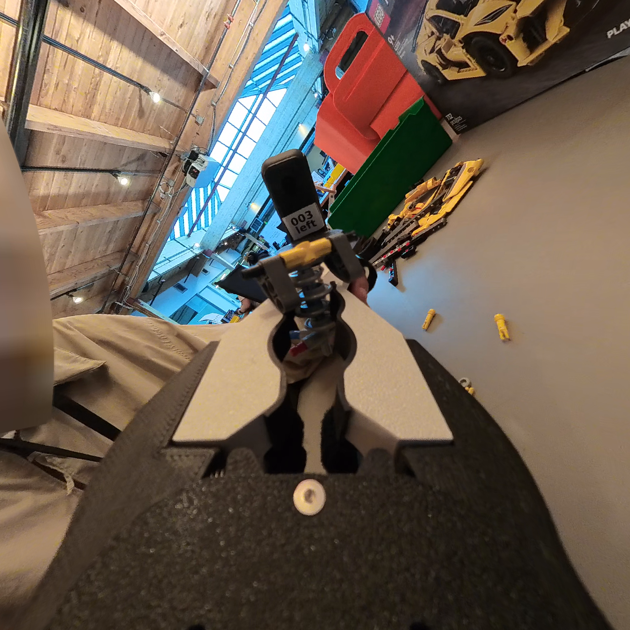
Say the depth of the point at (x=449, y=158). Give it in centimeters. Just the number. 48.4
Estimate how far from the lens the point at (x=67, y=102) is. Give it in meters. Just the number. 2.766
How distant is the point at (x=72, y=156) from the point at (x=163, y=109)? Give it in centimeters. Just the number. 152.9
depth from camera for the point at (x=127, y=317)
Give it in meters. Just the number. 0.456
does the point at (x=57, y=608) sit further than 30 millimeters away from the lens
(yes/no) Yes
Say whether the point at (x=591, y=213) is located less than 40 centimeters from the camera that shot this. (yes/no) Yes
